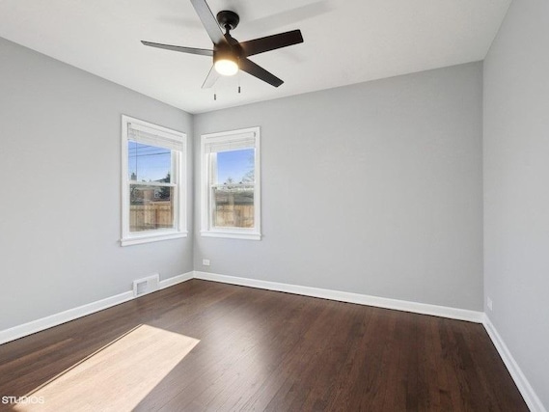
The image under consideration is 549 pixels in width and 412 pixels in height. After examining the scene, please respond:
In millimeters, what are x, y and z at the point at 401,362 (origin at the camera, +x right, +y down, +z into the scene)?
(1008, 1239, 2222)

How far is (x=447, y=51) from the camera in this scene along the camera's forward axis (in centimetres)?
276

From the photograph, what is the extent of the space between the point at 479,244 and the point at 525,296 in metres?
1.17

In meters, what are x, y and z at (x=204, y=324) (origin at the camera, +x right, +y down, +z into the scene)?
(-0.73, 1.23, 2.88)

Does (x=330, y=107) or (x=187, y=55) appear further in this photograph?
(x=330, y=107)

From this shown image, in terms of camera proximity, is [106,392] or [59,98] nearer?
[106,392]

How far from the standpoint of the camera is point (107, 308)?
3294 millimetres

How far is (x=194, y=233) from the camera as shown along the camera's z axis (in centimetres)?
466

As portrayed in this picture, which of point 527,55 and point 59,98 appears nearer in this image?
point 527,55

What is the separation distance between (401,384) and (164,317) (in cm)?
236

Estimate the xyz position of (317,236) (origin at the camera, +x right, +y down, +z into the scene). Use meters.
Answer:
(0.58, 0.41, 3.72)

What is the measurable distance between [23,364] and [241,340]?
1708 mm

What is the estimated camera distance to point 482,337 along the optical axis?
8.58 ft

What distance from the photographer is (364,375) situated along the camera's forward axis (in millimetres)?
2048

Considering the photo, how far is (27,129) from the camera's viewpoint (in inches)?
103

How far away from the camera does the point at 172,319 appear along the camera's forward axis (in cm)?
299

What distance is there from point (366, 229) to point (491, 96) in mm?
1788

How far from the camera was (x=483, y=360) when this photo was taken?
7.36 feet

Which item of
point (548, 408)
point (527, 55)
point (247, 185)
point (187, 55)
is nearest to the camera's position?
point (548, 408)

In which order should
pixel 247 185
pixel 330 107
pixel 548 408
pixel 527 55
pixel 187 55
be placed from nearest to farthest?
1. pixel 548 408
2. pixel 527 55
3. pixel 187 55
4. pixel 330 107
5. pixel 247 185

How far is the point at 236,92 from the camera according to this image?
371cm

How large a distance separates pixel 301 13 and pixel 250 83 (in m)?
1.34

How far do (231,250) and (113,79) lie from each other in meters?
2.74
